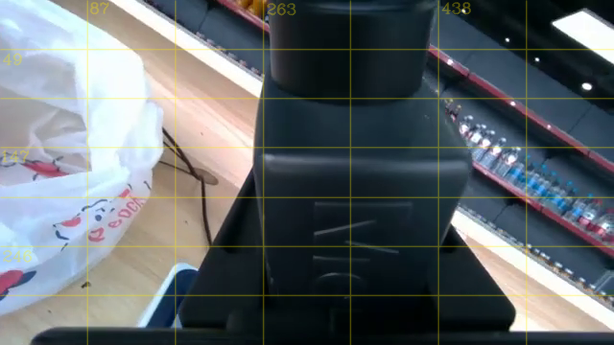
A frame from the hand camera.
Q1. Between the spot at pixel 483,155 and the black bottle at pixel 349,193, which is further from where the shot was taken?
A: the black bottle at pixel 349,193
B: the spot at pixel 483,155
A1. B: the spot at pixel 483,155

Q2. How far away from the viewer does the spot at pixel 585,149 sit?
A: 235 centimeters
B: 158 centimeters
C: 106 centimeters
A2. B: 158 centimeters

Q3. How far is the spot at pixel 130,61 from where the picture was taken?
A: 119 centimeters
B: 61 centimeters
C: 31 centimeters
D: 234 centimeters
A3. C: 31 centimeters

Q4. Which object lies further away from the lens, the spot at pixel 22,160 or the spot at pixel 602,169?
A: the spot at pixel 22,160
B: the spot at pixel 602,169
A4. B: the spot at pixel 602,169

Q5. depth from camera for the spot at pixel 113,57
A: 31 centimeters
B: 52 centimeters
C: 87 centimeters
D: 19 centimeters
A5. A: 31 centimeters

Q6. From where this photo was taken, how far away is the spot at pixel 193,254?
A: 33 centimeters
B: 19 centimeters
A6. A: 33 centimeters

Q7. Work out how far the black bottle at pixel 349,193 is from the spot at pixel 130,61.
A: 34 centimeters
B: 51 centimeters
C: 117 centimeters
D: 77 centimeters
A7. A: 34 centimeters

